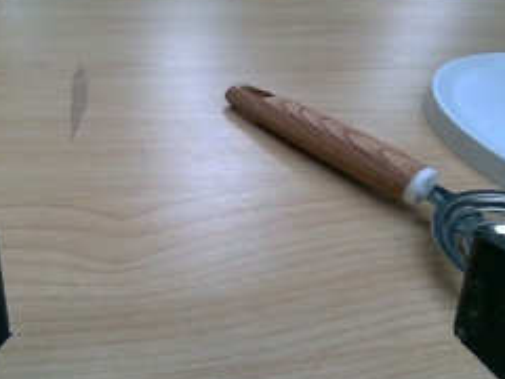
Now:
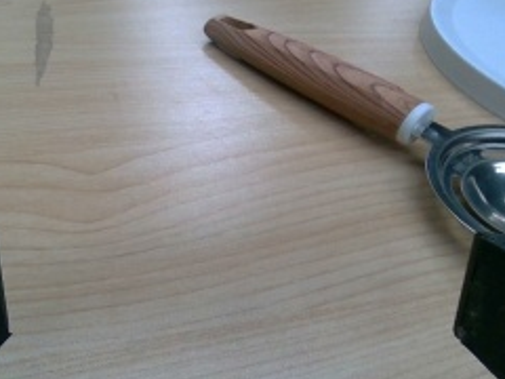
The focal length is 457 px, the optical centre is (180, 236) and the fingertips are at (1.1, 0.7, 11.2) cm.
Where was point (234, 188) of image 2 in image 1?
[252, 238]
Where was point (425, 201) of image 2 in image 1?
[431, 258]
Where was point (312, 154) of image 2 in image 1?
[324, 211]
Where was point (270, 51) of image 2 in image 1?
[286, 117]
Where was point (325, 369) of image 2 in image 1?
out of view
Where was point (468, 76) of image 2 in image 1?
[468, 146]
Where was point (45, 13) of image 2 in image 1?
[80, 76]
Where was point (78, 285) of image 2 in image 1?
[107, 319]
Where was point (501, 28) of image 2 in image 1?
[498, 105]
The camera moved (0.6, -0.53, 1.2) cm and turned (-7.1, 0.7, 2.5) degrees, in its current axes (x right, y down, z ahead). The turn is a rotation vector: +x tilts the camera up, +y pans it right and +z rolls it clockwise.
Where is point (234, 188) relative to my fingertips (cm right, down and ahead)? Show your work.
Match in image 1: (252, 238)
Lens distortion: small
Corrected for the turn = (252, 238) rotated by (7.1, -0.7, -2.5) degrees = (246, 178)
Parallax in x = 246 - 234 = 12 px
Pixels from centre = 246 - 180 = 66 px
Depth = (focal length · move right - pixels from centre · move ahead) / parallax = (457 · 0.6 - 66 · 1.2) / 12 = (274.2 - 79.2) / 12 = 195 / 12 = 16.2 cm
Right of the camera = (x - centre x) · depth / focal length = (234 - 180) · 16.2 / 457 = 1.9 cm
Down from the camera = (y - centre y) · depth / focal length = (188 - 236) · 16.2 / 457 = -1.7 cm
Offset = (right, down, depth) - fingertips = (1.9, -1.7, 16.2) - (1.1, 0.7, 11.2) = (0.8, -2.4, 5.0) cm
Would closing now pinch that exact spot? no
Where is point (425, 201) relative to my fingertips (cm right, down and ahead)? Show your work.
Match in image 1: (431, 258)
Lens distortion: small, but the parallax is too slight for a reliable depth
Depth by eye ≈ 17.0 cm
Right of the camera = (x - centre x) · depth / focal length = (425 - 180) · 17.0 / 457 = 9.1 cm
Down from the camera = (y - centre y) · depth / focal length = (201 - 236) · 17.0 / 457 = -1.3 cm
Offset = (right, down, depth) - fingertips = (9.1, -1.3, 17.0) - (1.1, 0.7, 11.2) = (8.0, -2.0, 5.8) cm
Would closing now pinch that exact spot? no
